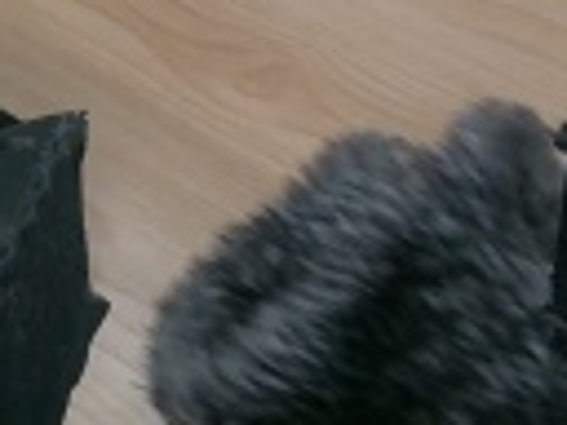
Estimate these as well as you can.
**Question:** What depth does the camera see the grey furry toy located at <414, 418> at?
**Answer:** About 13.5 cm

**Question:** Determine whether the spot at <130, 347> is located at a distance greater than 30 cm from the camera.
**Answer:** No

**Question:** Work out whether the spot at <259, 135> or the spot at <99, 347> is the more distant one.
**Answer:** The spot at <259, 135>

